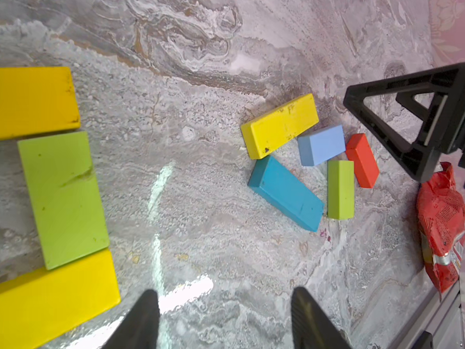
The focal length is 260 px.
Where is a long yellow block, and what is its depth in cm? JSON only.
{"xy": [274, 128], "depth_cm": 22.5}
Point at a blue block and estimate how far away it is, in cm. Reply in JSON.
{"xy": [274, 183], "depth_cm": 22.2}
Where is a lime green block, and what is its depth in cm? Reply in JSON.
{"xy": [55, 157], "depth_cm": 13.1}
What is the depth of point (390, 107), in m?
0.399
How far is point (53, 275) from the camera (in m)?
0.130
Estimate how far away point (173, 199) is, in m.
0.184
